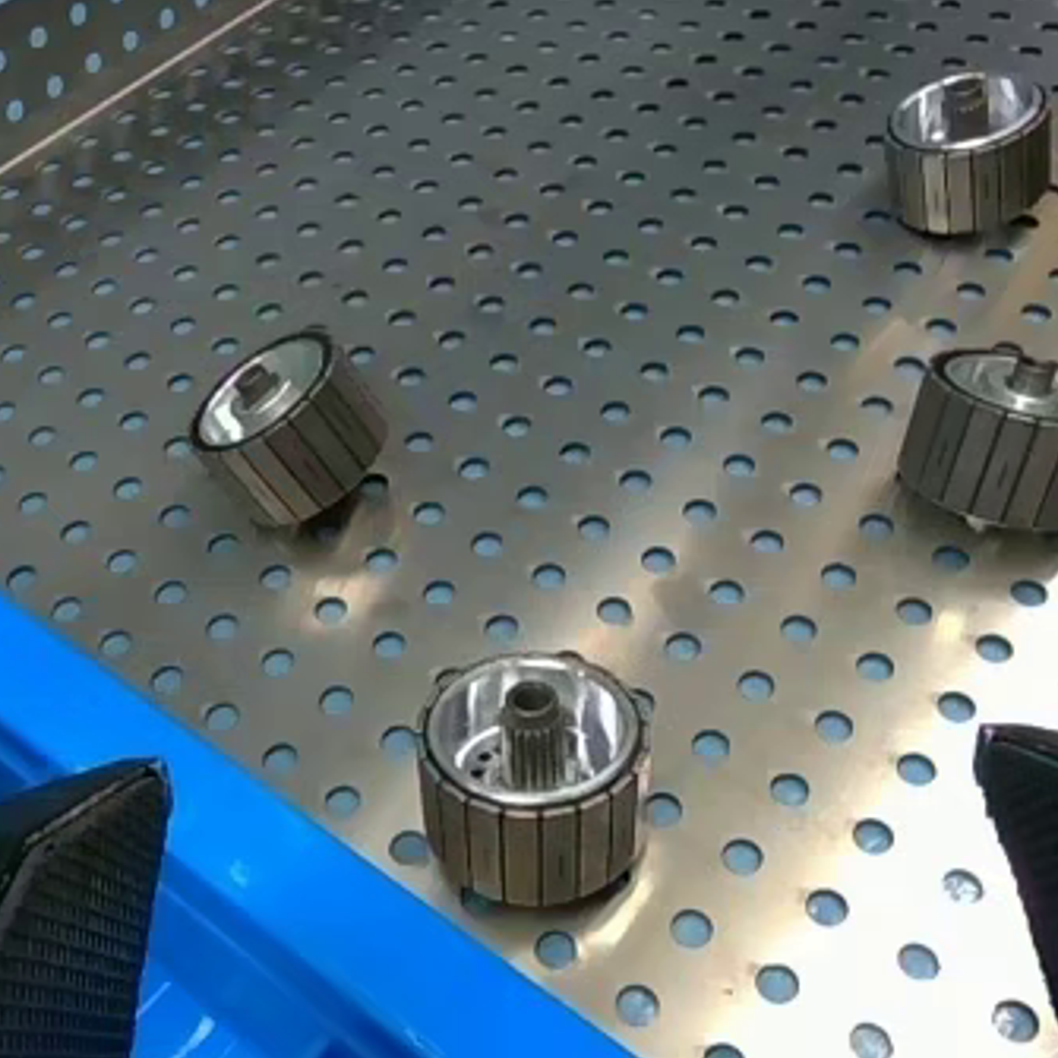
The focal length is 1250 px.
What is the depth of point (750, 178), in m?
0.32
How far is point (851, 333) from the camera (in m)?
0.28
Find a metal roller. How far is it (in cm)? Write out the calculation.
Pixel: (532, 743)
Edge pixels: (533, 655), (533, 904)
Apparent span = 904 - 655 = 249 px
True span ~ 4.3 cm
Depth = focal length * true span / apparent span = 1250 * 4.3 / 249 = 21.6 cm
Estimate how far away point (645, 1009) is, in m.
0.19
